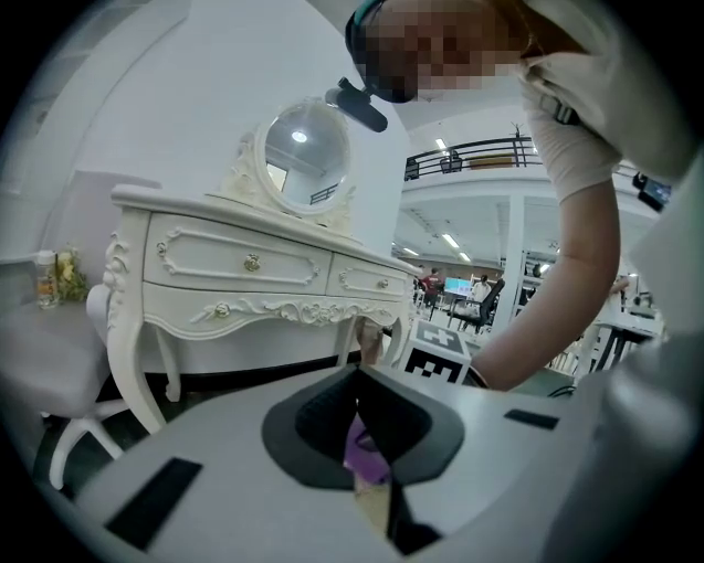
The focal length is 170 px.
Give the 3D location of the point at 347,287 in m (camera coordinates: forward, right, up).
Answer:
(0.490, -0.013, -0.018)

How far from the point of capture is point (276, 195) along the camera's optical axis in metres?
0.638

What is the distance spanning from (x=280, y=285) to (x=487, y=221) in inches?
167.38

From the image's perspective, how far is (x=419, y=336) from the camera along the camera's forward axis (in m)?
0.158

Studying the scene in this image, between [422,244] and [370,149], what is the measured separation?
4.696 m

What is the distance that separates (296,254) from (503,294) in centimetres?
266.7

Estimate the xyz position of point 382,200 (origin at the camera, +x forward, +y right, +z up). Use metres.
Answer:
(1.094, 0.217, 0.573)

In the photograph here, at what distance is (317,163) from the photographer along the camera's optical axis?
30.42 inches

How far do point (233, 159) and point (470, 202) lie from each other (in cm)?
335.7

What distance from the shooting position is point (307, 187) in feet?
2.519

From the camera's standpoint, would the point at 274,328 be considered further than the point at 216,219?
Yes

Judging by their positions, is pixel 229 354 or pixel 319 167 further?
pixel 319 167

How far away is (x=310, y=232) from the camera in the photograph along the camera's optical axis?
36.4 centimetres

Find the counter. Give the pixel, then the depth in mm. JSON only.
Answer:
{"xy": [242, 265], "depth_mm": 282}

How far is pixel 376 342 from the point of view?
0.922 metres

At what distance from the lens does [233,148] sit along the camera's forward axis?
494mm

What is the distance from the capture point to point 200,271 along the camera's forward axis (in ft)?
0.749
